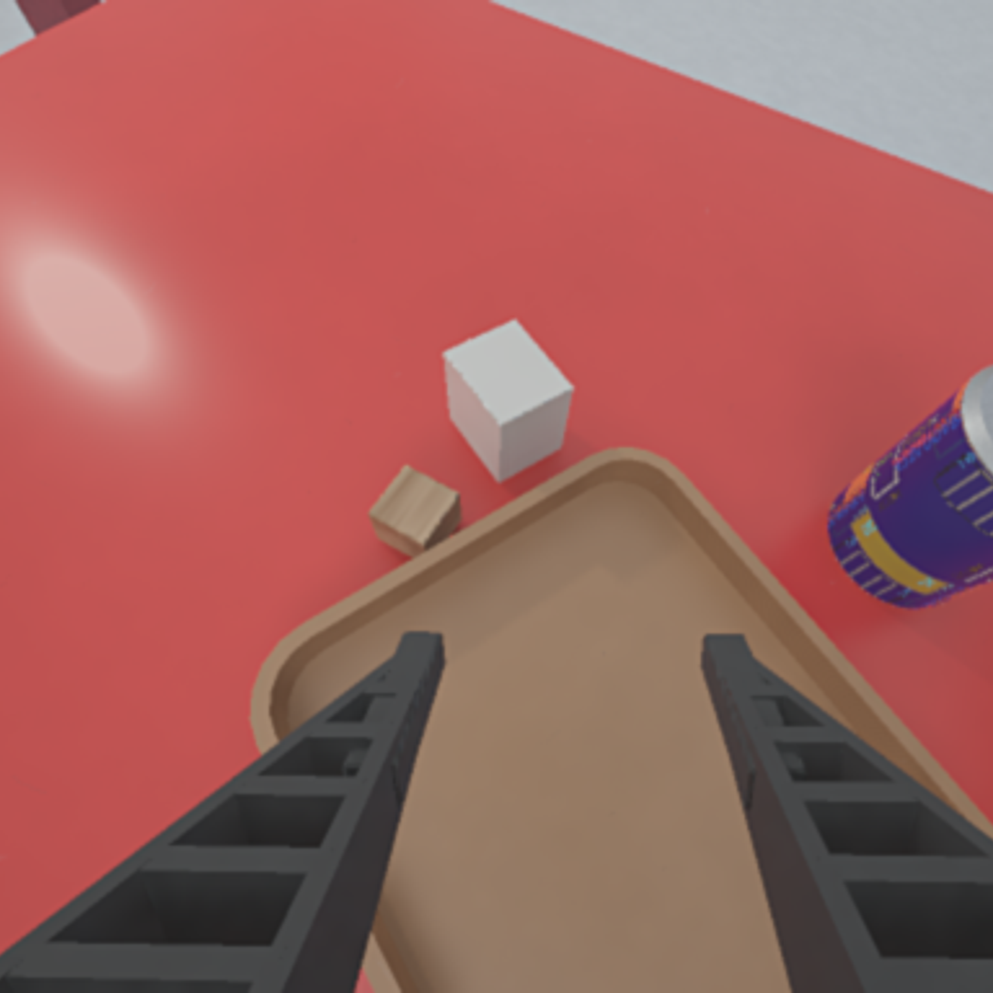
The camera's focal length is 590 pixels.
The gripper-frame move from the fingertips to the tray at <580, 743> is 0.005 m to the right, 0.117 m down and 0.091 m forward.
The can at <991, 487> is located 0.184 m from the end effector's fingertips.
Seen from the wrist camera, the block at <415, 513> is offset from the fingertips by 0.071 m to the left.
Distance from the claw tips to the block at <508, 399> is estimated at 0.165 m.
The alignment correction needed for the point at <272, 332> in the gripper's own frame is 0.173 m to the left and 0.037 m up.
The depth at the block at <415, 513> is 0.265 m.
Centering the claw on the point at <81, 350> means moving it 0.267 m to the left and 0.030 m up.
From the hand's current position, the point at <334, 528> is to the left.
